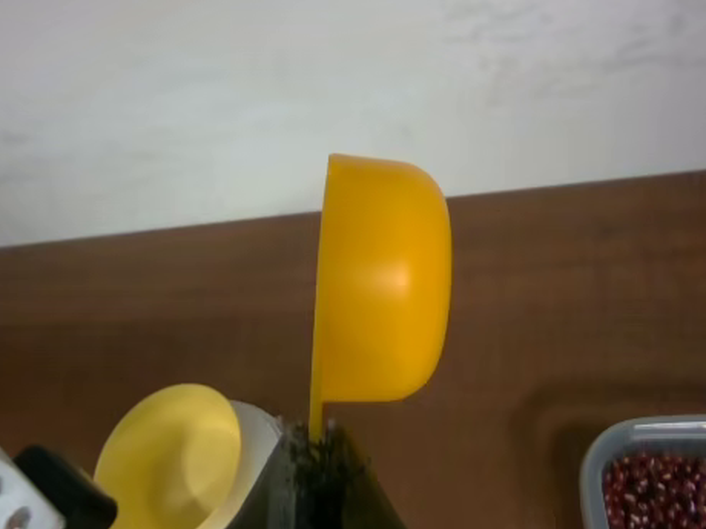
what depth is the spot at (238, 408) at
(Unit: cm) 42
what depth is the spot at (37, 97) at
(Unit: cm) 53
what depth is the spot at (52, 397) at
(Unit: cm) 53
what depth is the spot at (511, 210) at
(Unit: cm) 54
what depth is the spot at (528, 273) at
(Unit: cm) 49
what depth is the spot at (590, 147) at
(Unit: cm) 51
